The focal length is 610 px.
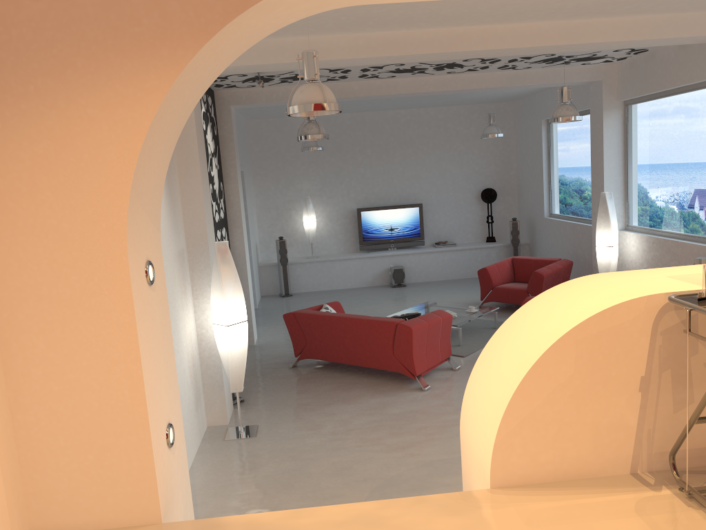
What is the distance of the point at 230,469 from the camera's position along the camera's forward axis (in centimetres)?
495

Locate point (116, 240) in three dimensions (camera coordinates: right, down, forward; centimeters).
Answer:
(-86, -9, 222)

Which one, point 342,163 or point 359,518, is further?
point 342,163

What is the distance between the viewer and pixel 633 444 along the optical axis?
247 centimetres

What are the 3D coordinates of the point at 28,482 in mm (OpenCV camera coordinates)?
(-1232, 823, 2322)

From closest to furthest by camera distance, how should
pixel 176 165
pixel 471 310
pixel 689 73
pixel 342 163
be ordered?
1. pixel 176 165
2. pixel 689 73
3. pixel 471 310
4. pixel 342 163

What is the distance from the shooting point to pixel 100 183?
218 cm

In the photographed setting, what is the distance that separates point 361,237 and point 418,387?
253 inches

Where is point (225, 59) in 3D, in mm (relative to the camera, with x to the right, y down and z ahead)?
(-522, -841, 2497)

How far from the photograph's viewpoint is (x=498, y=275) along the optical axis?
9.64 meters

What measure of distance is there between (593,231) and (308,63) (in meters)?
6.42

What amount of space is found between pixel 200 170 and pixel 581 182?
6905mm

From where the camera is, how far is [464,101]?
464 inches

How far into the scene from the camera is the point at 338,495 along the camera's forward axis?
174 inches

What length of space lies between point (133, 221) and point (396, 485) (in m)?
3.06

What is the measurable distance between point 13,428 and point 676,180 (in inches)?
297

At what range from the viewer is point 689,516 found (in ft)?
7.11

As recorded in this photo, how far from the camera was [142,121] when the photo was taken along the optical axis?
216 cm

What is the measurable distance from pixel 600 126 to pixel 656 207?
4.72ft

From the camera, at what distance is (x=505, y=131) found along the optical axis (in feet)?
41.8

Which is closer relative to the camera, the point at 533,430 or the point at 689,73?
the point at 533,430

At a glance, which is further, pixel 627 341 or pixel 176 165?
pixel 176 165

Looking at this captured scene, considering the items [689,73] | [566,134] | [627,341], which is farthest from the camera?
[566,134]
